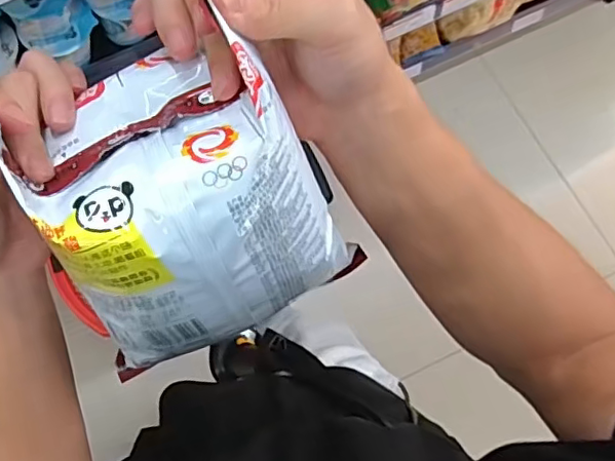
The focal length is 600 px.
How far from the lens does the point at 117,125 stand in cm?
25.4

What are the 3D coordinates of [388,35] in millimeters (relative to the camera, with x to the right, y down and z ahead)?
(145, -392, 1265)

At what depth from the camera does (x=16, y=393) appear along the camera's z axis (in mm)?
311

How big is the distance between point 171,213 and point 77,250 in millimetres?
41

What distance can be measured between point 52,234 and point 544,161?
5.191 ft

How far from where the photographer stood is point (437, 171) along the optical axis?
0.34 m

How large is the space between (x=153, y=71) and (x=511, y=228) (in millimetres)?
220

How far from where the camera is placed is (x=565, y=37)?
193.1cm

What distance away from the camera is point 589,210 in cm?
165.6

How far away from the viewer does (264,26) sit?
24.0cm

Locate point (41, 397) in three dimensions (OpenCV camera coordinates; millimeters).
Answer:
(-157, 99, 327)

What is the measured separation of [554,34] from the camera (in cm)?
192.7

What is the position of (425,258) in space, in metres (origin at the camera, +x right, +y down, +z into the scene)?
(0.063, 0.016, 0.370)

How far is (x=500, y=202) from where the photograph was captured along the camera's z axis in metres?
0.37

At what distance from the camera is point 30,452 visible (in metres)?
0.32

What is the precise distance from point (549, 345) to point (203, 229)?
23.6 cm

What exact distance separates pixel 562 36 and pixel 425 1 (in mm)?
843
